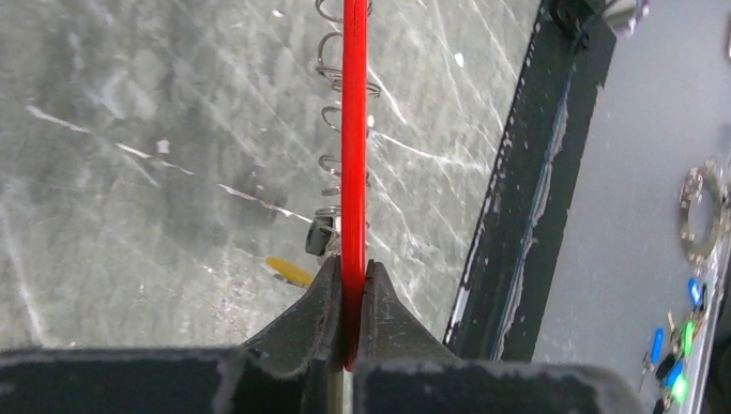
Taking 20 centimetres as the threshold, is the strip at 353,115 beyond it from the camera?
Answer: No
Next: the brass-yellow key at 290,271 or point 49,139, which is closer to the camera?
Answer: Point 49,139
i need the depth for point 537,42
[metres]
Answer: Approximately 0.440 metres
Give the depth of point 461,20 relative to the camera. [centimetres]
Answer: Approximately 38.5 centimetres
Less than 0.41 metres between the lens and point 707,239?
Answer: No
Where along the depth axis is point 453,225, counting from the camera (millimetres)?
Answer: Approximately 388 millimetres
